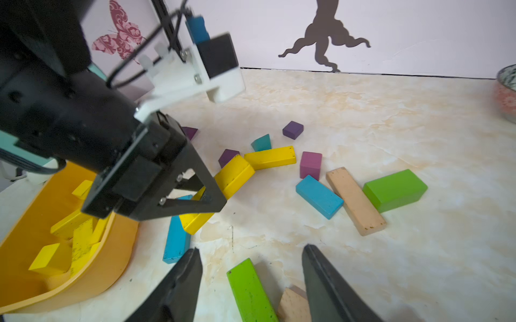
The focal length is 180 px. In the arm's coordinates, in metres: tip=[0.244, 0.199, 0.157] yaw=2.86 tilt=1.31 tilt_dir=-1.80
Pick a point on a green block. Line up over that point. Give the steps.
Green block: at (248, 292)
Spot straight below the gripper: (278, 311)
Error right in the image ≈ -0.026 m
Error up in the image ≈ 0.012 m
Image right, in the arm's axes = (cos(yaw), sin(yaw)) = (cos(2.86), sin(2.86)) = (-0.961, 0.278)
Image up, in the arm's axes = (-sin(yaw), cos(yaw)) = (-0.278, -0.961)
Move = error right · image right + error up · image up = -0.026 · (-0.961, 0.278) + 0.012 · (-0.278, -0.961) = (0.022, -0.019) m
New position = tip + move = (0.244, 0.199) + (0.022, -0.019) = (0.266, 0.180) m
Distance to move = √(0.022² + (-0.019)²) = 0.029 m
Lined up before moving (within 0.02 m)? 0.029 ≥ 0.02, so no
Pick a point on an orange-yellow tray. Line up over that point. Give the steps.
Orange-yellow tray: at (92, 276)
Spot straight below the gripper: (278, 311)
Error right in the image ≈ -0.203 m
Error up in the image ≈ 0.028 m
Image right, in the arm's axes = (cos(yaw), sin(yaw)) = (cos(2.86), sin(2.86)) = (-0.961, 0.278)
Image up, in the arm's axes = (-sin(yaw), cos(yaw)) = (-0.278, -0.961)
Move = error right · image right + error up · image up = -0.203 · (-0.961, 0.278) + 0.028 · (-0.278, -0.961) = (0.187, -0.083) m
New position = tip + move = (0.244, 0.199) + (0.187, -0.083) = (0.431, 0.116) m
Distance to move = √(0.187² + (-0.083)²) = 0.205 m
Lined up before moving (within 0.02 m)? 0.205 ≥ 0.02, so no
